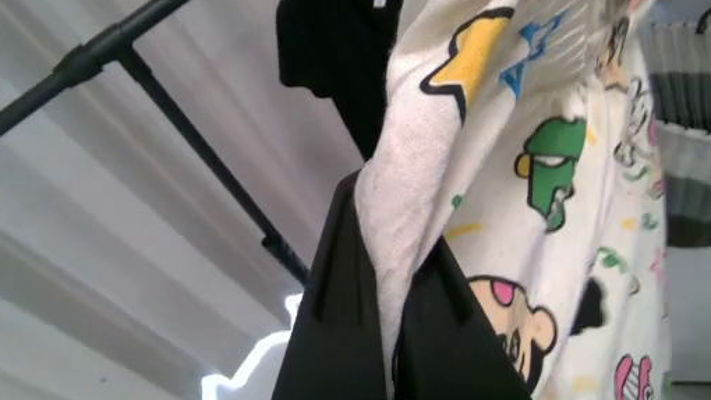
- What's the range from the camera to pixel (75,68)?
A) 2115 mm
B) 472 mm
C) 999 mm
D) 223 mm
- B)
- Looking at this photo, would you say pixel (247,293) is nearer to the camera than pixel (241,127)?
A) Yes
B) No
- B)
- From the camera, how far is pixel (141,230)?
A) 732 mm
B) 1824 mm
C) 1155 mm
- C)
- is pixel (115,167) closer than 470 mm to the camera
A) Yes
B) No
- B)
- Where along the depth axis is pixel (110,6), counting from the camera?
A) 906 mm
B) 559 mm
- A)
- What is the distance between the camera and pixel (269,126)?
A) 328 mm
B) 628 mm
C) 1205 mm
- C)
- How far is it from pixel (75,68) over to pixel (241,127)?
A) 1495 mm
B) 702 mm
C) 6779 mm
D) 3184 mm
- B)
